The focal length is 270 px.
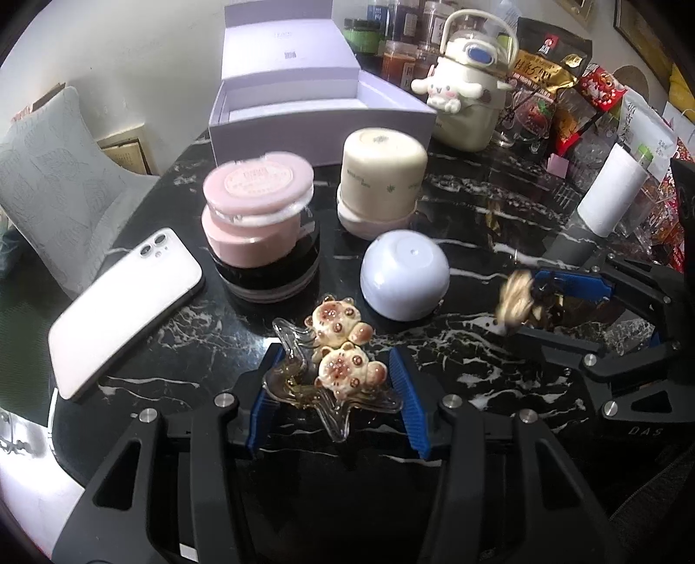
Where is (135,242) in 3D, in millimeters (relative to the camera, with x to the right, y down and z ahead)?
(-172, -30, 175)

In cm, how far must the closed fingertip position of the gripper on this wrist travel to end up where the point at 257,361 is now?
4.4

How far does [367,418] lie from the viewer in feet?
0.392

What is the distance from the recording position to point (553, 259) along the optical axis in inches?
7.75

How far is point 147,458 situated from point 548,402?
20.5cm

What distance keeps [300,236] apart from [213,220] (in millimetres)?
47

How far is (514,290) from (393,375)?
0.284 feet

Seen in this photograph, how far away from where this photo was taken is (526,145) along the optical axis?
1.089ft

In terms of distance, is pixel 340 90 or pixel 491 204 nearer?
pixel 491 204

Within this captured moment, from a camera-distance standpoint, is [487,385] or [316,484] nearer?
[316,484]

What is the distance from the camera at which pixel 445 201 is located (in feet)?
0.743

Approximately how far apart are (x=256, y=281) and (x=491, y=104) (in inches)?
12.31

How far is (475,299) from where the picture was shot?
16.5cm

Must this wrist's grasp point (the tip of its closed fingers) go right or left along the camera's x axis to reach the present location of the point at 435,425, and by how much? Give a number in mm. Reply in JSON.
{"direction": "right", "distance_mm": 29}

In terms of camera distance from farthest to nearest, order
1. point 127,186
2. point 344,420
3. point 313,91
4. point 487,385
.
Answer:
point 127,186 > point 313,91 > point 487,385 > point 344,420

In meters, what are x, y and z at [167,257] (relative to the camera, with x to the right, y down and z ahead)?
(-0.120, -0.015, 0.158)

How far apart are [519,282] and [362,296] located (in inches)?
3.79

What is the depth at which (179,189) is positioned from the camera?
0.710 ft

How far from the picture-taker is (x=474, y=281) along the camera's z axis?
0.174 metres

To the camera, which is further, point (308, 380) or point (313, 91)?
point (313, 91)

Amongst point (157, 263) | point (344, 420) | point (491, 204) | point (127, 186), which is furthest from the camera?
point (127, 186)

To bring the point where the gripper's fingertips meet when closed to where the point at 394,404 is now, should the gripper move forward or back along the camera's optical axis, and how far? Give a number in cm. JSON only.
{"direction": "back", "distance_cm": 4.1}

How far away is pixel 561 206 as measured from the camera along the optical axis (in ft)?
0.856

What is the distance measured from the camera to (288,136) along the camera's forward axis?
0.679 feet

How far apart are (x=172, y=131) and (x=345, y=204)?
2.630ft

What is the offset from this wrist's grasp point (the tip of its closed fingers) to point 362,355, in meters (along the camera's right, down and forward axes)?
(0.008, -0.008, -0.041)

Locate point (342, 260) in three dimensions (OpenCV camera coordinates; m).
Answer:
(0.002, -0.012, 0.176)
